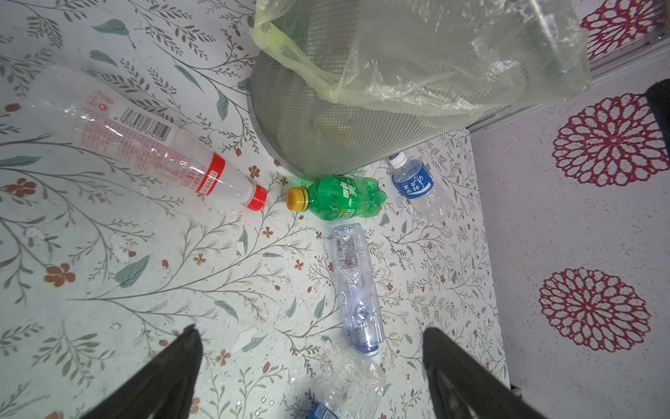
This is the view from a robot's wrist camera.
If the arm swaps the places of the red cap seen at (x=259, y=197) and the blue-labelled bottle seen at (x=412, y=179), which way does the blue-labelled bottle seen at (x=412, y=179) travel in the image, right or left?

left

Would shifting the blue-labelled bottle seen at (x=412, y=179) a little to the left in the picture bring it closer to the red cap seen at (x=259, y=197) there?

yes

